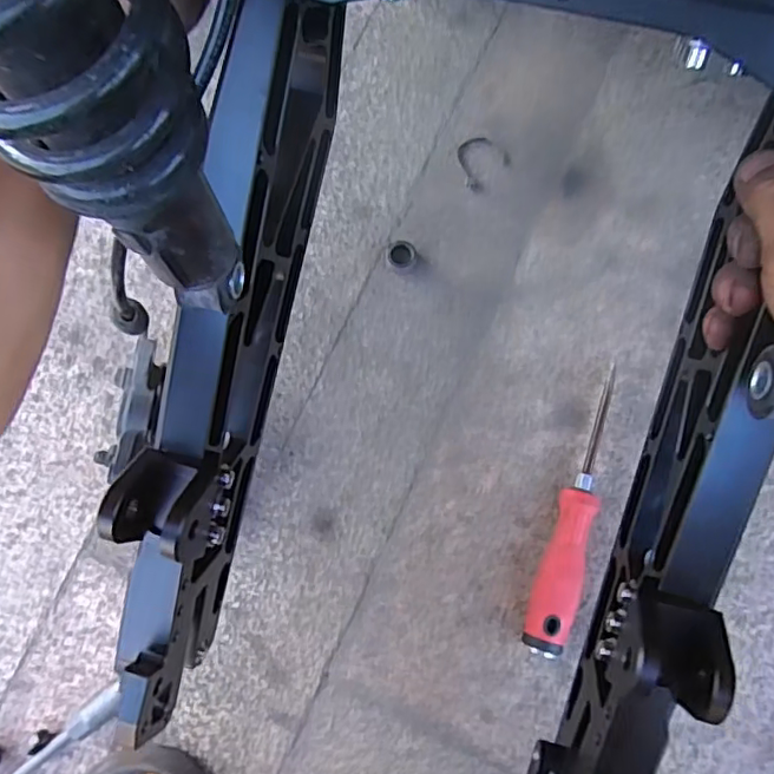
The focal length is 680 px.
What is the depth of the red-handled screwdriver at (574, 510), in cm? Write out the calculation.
Edge pixels: (614, 363), (542, 654)
Actual size across the view ≈ 21.1 cm
Size in the image = √((614 − 542)² + (654 − 363)²) = 300 px
Distance from the camera = focal length × actual size ÷ size in the image = 680 × 21.1 ÷ 300 = 47.8 cm
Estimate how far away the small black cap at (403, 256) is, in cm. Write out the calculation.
Edge pixels: (401, 240), (401, 269)
Actual size across the view ≈ 2.3 cm
Size in the image = 269 − 240 = 29 px
Distance from the camera = focal length × actual size ÷ size in the image = 680 × 2.3 ÷ 29 = 53.9 cm
